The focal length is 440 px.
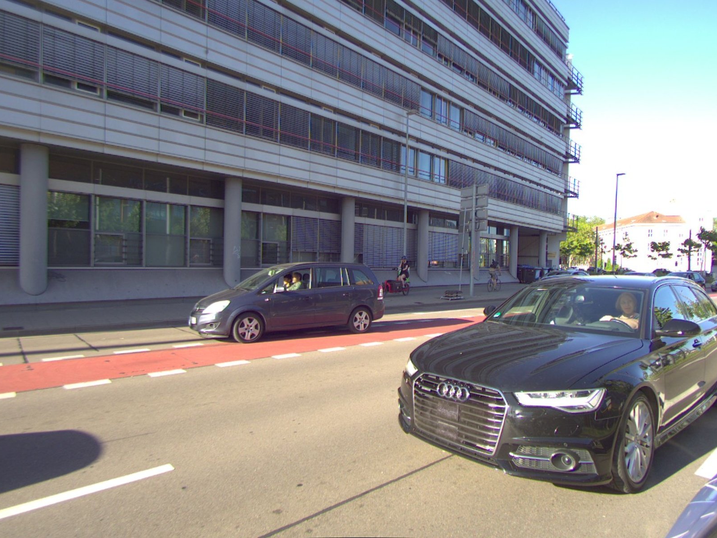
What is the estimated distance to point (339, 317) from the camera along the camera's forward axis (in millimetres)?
10056

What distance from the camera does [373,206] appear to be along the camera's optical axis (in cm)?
2278

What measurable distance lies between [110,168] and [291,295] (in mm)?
8655

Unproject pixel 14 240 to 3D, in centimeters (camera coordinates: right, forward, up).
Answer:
(-942, 1227, 77)

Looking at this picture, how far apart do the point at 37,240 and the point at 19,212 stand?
3.02ft

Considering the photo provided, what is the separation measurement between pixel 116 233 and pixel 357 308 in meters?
8.82

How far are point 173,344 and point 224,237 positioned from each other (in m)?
8.41

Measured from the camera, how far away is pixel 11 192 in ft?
39.9

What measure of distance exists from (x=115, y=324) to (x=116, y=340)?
1952mm

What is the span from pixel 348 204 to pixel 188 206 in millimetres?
7331

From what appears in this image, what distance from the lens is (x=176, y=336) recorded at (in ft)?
31.6

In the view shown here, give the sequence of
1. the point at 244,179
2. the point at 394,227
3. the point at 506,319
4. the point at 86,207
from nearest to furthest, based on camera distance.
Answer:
the point at 506,319 < the point at 86,207 < the point at 244,179 < the point at 394,227

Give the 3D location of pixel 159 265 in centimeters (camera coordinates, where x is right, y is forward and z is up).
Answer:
(-676, 1520, 13)

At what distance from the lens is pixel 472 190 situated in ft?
72.7

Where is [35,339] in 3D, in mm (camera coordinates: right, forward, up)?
(-6442, 8940, -1344)

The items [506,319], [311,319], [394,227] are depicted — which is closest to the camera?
[506,319]

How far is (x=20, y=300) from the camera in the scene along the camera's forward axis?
11.7 m

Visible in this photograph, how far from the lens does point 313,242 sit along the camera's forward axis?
65.0 feet

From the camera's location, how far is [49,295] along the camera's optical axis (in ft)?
40.2

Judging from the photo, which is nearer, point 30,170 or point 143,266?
point 30,170

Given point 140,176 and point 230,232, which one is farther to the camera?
point 230,232

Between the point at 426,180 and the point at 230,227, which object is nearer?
the point at 230,227

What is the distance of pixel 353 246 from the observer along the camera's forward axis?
2062 centimetres
